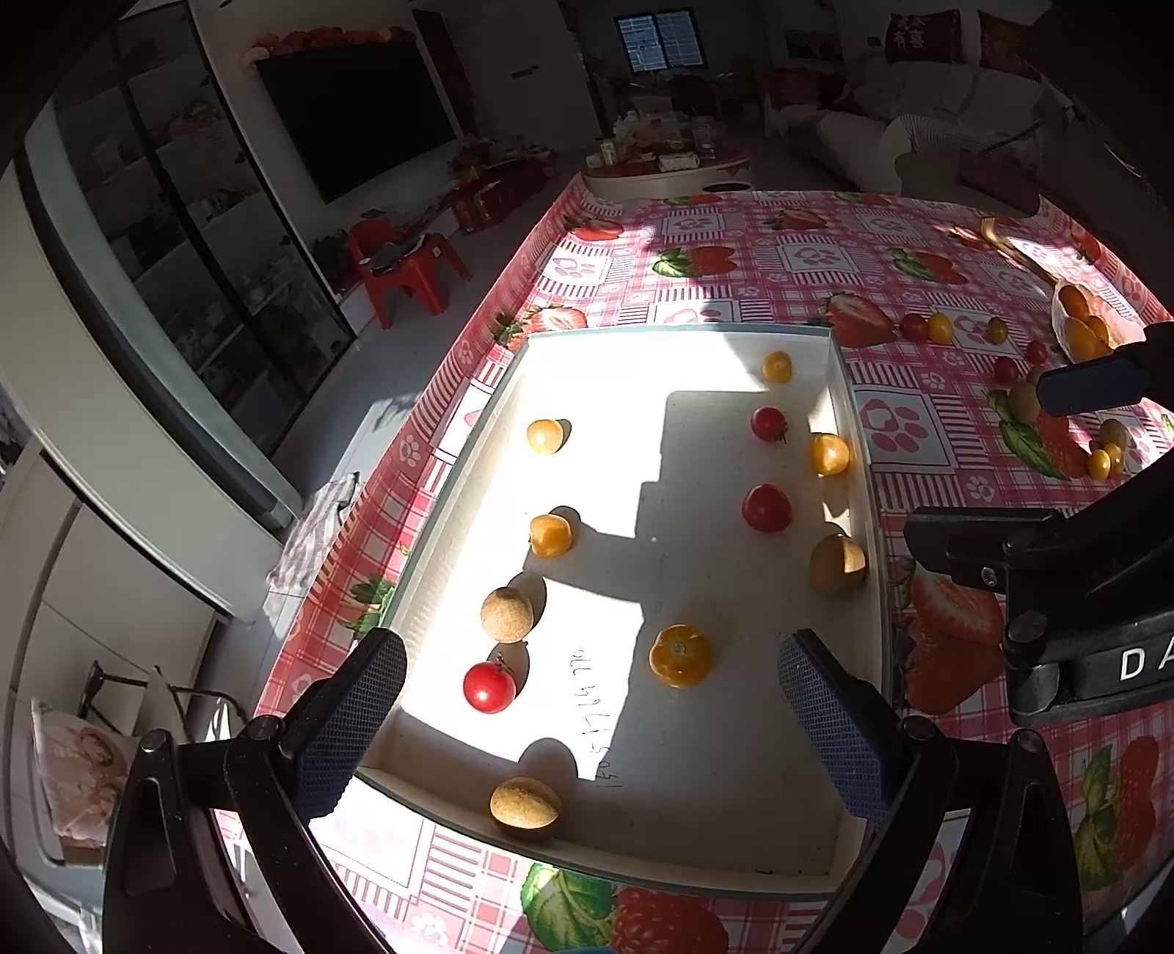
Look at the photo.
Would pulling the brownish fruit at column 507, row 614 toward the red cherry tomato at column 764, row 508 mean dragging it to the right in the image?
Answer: yes
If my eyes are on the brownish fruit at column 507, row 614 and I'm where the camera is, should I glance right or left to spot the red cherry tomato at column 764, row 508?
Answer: right
